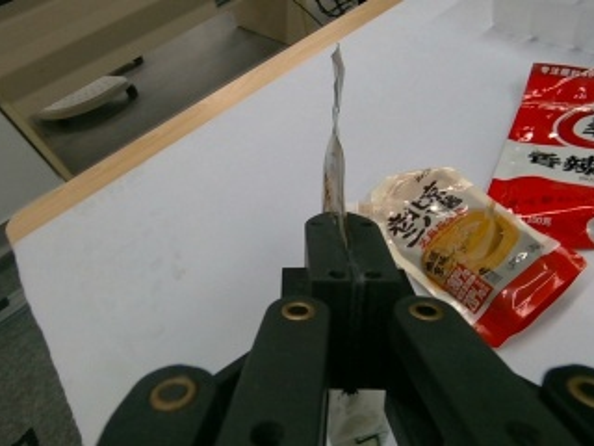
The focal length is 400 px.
Identify whichever of the surface at 65,376 and the surface at 374,41 lies farther from the camera. -> surface at 374,41
Tell me how far it is between the surface at 472,238 and the surface at 69,51. (Unit: centimetres) Digits only. -> 139.2
How much distance separates the camera from the surface at 585,170, in centimetres? Digits only. -> 33.2
For my depth test, please say which of the surface at 69,51 and the surface at 433,166 is the farther object. -> surface at 69,51
Need depth of the surface at 472,238 from the camera. (Unit: centimetres) Digits only. -> 29.4
How far does the surface at 546,309 lie from the point of view of this shot, in centimetres? Digits only. -> 27.4
